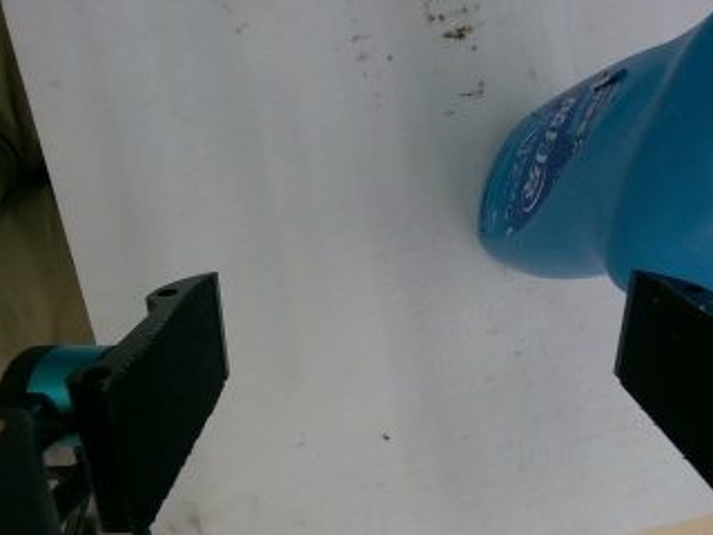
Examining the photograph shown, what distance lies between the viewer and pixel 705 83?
108mm

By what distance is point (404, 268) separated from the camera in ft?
0.905

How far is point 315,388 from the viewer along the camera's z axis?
281 millimetres

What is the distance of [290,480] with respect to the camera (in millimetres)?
286

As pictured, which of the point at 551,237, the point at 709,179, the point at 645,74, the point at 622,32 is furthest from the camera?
the point at 622,32

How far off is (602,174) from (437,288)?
0.470 ft

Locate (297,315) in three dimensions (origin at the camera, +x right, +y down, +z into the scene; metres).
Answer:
(-0.033, 0.027, 0.278)

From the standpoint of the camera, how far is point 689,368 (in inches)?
3.06

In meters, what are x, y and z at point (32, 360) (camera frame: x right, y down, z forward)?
(-0.050, 0.014, 0.076)

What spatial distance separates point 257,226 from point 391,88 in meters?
0.107

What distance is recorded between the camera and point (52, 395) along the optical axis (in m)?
0.071

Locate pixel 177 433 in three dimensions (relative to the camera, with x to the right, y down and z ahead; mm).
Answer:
(-30, 28, 83)

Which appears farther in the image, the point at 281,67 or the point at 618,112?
the point at 281,67

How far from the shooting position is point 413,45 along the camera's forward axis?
0.266 metres

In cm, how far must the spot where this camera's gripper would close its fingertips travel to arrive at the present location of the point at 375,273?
16.4

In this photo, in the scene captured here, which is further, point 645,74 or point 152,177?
point 152,177

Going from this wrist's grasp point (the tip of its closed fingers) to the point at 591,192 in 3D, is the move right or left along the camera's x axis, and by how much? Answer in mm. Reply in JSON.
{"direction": "right", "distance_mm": 62}

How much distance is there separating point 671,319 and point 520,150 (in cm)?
15.6

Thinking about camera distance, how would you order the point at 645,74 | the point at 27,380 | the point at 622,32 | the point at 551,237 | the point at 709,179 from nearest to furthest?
the point at 27,380
the point at 709,179
the point at 645,74
the point at 551,237
the point at 622,32

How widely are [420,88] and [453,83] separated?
19 millimetres

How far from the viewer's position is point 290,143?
0.887 ft

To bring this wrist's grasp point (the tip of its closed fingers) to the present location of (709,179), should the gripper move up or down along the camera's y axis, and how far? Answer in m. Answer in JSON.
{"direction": "up", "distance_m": 0.027}

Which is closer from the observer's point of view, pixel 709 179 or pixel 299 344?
pixel 709 179

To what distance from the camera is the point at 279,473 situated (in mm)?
285

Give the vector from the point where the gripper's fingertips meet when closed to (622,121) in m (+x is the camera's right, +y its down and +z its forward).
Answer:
(0.065, -0.048, 0.025)

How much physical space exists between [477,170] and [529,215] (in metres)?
0.084

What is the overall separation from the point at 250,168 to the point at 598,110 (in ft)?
0.592
